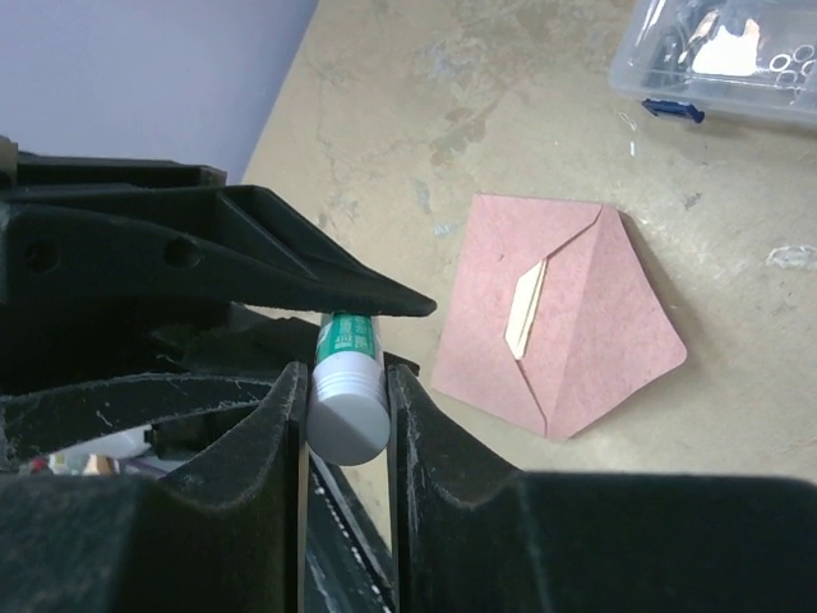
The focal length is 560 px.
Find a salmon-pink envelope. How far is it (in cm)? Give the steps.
Pixel: (603, 341)
Endpoints: (543, 434), (596, 204)
Span in the image = sqrt((596 - 543)^2 + (434 - 204)^2) = 236 px
Real span ≈ 16.3 cm
Distance = focal length * real span / span in the image = 560 * 16.3 / 236 = 38.7 cm
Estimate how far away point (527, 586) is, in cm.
3.1
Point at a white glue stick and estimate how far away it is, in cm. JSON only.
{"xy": [347, 427], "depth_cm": 11.1}
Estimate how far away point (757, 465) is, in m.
0.30
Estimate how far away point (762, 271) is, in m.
0.30
